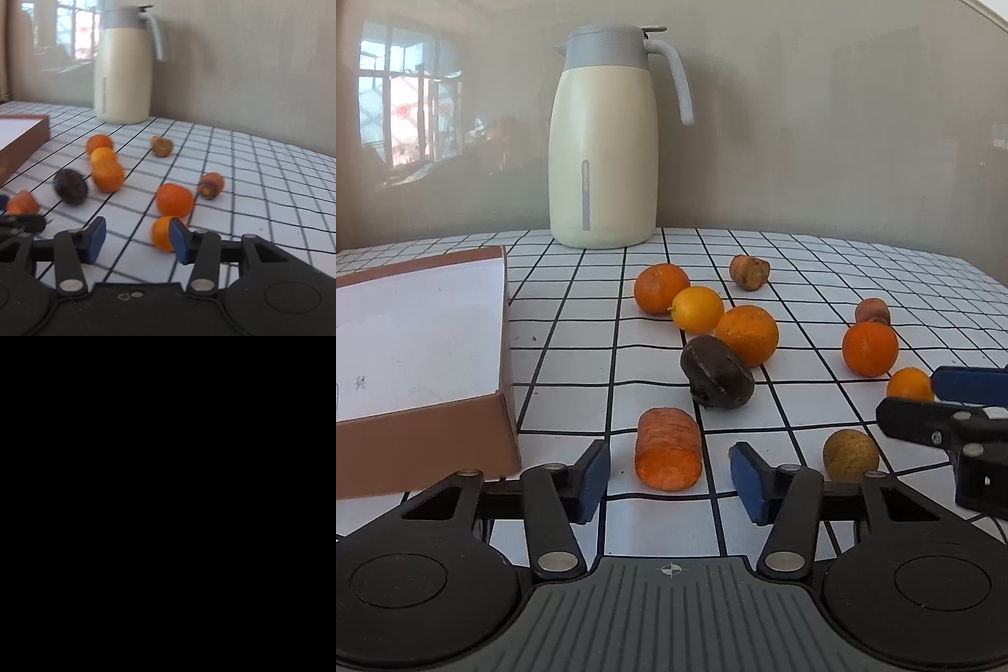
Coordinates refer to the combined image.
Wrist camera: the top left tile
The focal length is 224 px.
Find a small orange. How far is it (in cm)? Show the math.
Pixel: (161, 237)
Edge pixels: (159, 250), (166, 216)
Span in the image = √((166 − 159)² + (250 − 216)²) = 35 px
Physical span ≈ 3.0 cm
Distance = focal length × physical span ÷ span in the image = 224 × 3.0 ÷ 35 = 19.2 cm
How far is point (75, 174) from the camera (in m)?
0.239
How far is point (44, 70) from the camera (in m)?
0.658
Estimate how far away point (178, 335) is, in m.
0.040
